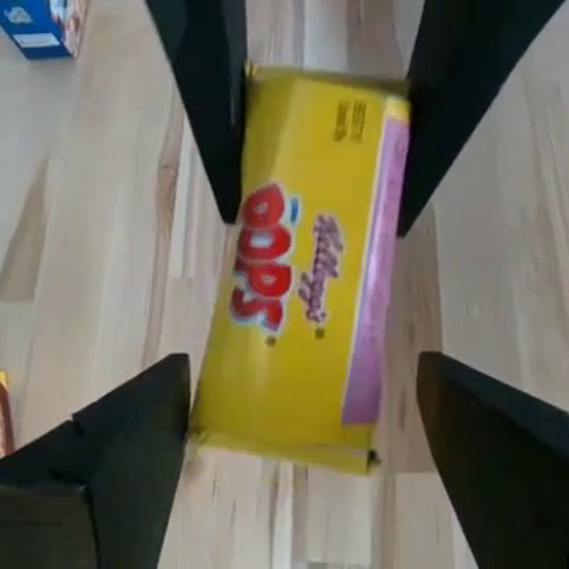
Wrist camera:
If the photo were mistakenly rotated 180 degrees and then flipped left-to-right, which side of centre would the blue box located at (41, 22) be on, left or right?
left

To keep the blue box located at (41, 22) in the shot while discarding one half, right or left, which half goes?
right

